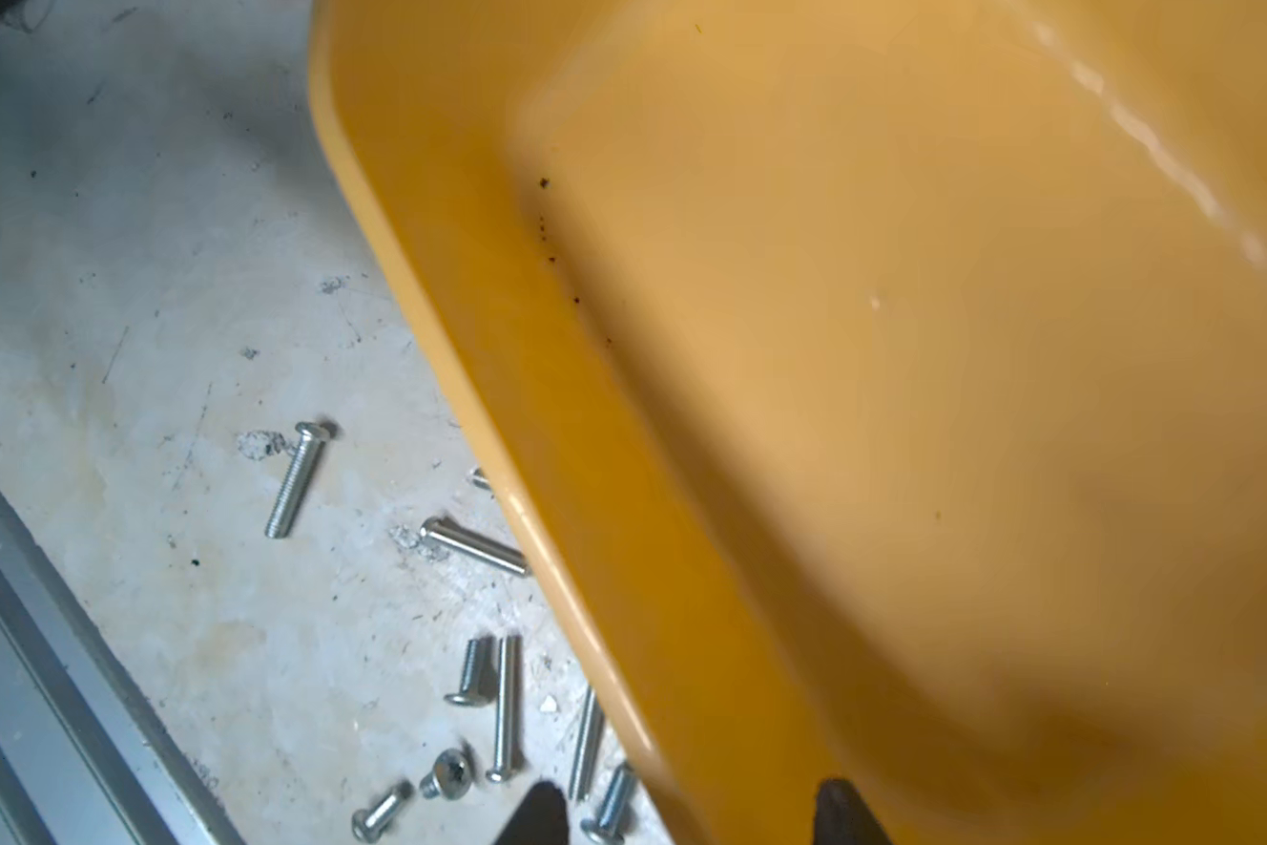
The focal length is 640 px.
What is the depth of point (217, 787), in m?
0.183
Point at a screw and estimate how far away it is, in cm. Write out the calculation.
Position in the image: (315, 433)
Edges: (282, 537), (317, 423)
Size in pixels = √((317 − 282)² + (537 − 423)²) = 119 px
Actual size ≈ 3.3 cm
Distance from the camera = focal length × actual size / size in pixels = 640 × 3.3 / 119 = 17.7 cm
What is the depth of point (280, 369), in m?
0.202
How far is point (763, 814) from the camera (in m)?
0.108
